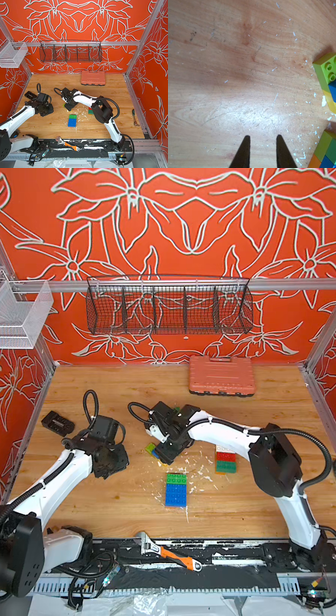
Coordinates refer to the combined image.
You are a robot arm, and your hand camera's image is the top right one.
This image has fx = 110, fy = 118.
Prompt: In this image, is the yellow brick at 332,105 less than 9 centimetres from the tips of the fingers?
Response: Nope

